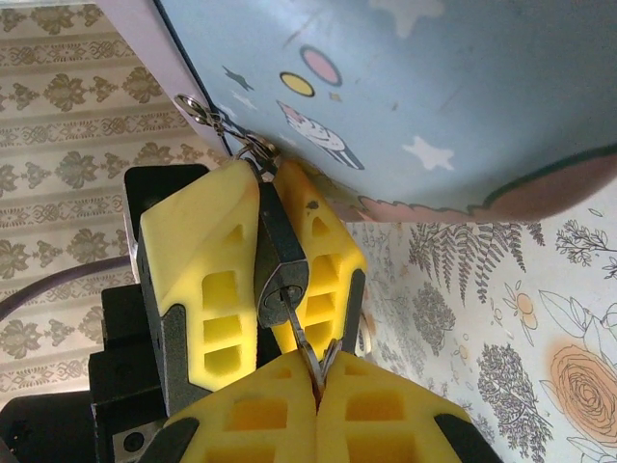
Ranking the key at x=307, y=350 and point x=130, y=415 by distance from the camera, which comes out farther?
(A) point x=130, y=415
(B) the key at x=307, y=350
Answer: (A) point x=130, y=415
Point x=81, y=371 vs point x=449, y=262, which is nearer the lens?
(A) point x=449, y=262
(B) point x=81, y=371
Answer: (A) point x=449, y=262
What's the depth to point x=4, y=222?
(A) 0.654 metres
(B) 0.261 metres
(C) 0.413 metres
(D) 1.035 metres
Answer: (A) 0.654 metres
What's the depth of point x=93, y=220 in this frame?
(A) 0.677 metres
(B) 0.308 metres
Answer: (A) 0.677 metres
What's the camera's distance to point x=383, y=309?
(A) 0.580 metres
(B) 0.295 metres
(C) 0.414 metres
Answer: (C) 0.414 metres
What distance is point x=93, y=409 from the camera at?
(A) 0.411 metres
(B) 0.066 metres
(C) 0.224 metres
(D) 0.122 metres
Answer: (D) 0.122 metres
